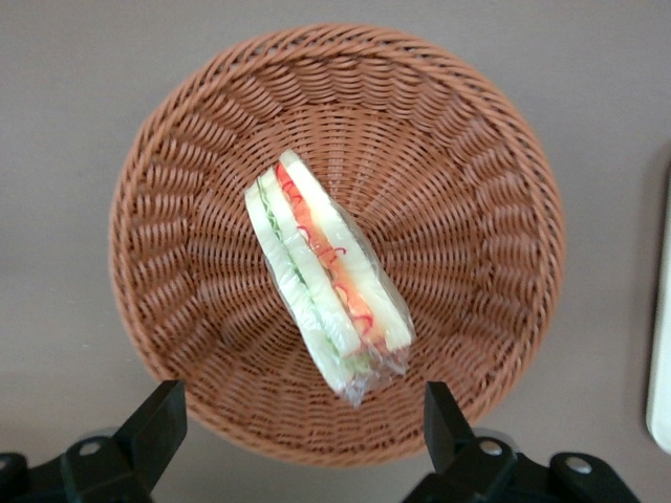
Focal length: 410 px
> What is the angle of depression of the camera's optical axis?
around 78°
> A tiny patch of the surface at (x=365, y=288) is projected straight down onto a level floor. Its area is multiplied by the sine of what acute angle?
around 48°
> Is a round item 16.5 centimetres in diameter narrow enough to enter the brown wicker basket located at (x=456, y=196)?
yes
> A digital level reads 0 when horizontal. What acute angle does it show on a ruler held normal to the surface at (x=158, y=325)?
around 29°
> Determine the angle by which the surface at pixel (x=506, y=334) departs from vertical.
around 30°
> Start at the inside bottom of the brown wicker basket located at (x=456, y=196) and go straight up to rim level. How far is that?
around 4.5 centimetres
